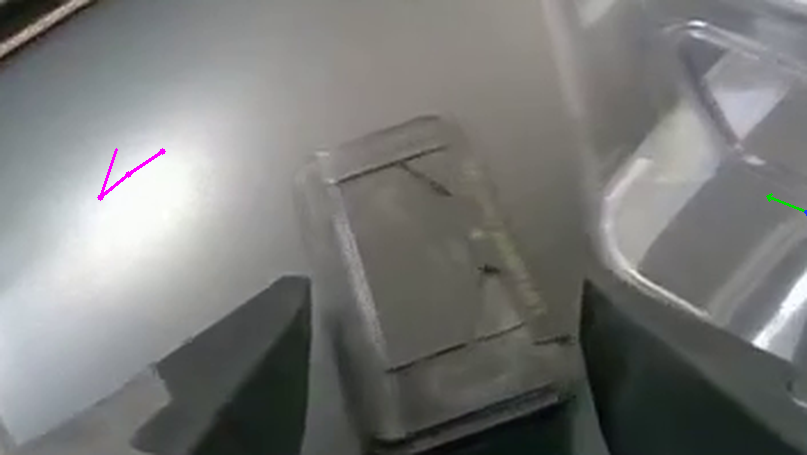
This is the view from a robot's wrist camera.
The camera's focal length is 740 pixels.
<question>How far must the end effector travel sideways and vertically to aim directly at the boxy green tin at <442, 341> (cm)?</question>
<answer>left by 0.2 / down by 0.0</answer>
